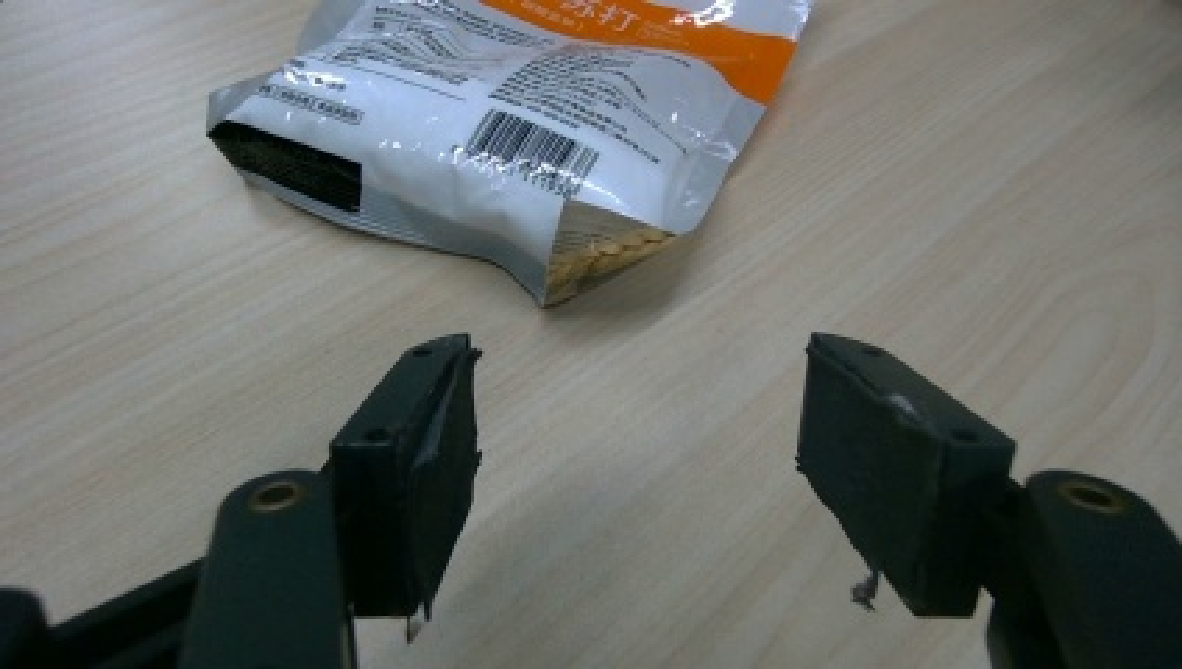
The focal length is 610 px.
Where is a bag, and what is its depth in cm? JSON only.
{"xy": [517, 112], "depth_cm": 15.7}
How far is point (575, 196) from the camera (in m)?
0.148
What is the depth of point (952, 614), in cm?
7.1
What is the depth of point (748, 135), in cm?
19.3
